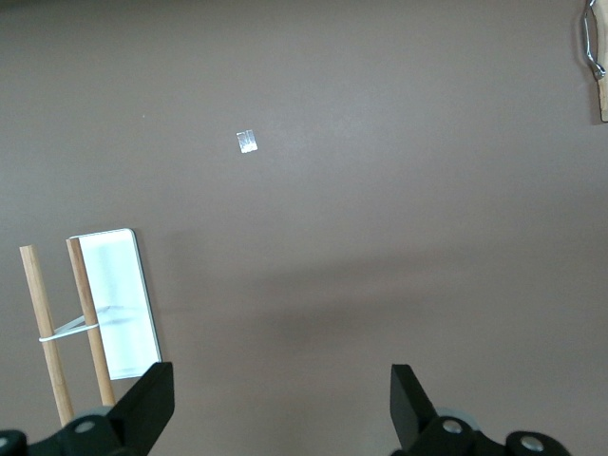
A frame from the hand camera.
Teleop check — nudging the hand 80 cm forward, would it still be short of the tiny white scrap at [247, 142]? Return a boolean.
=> false
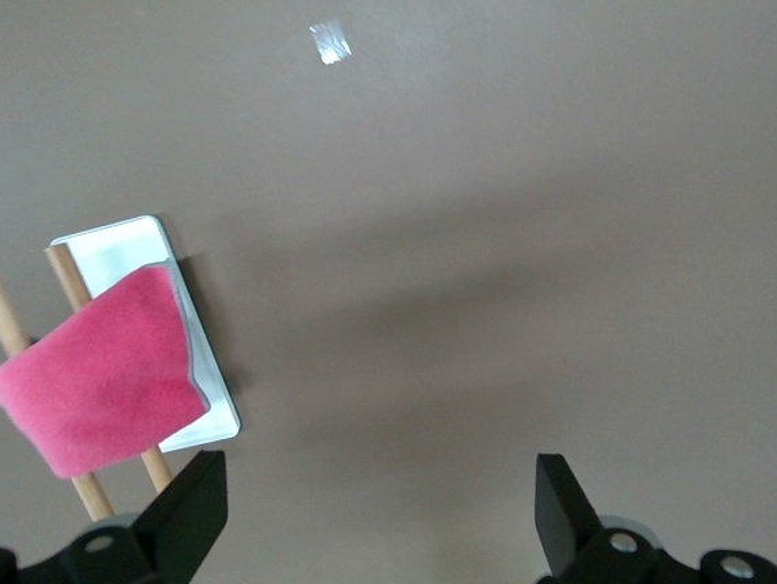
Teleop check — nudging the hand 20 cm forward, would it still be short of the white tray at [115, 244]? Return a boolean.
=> true
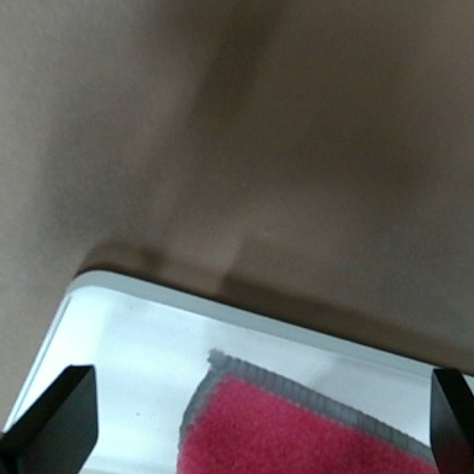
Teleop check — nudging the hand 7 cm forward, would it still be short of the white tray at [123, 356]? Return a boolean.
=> false
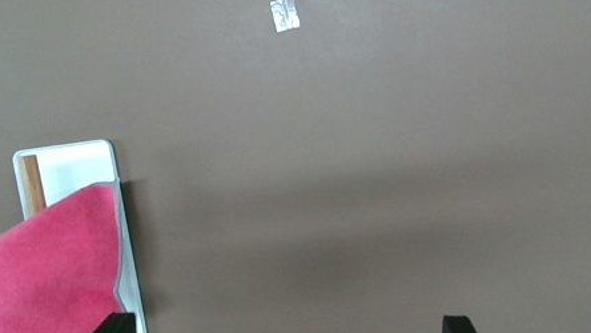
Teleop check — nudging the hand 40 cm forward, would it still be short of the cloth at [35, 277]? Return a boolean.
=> false
